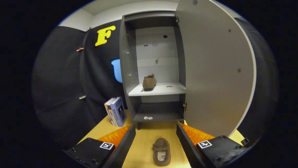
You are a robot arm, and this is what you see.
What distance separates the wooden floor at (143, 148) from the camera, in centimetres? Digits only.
38.1
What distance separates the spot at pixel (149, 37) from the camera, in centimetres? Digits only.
66.2
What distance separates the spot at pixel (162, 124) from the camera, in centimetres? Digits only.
61.8
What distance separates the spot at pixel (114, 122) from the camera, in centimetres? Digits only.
59.2
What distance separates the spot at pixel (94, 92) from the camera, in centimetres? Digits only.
84.7
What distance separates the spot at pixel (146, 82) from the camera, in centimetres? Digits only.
50.6
